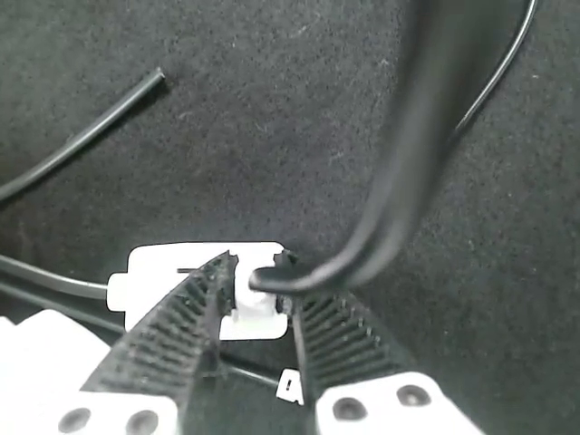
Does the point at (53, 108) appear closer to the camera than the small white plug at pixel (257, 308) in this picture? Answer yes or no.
No
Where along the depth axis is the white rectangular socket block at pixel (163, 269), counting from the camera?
13 cm
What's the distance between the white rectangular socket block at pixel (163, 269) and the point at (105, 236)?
3 cm
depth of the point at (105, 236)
14 cm
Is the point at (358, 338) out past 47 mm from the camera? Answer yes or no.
Yes
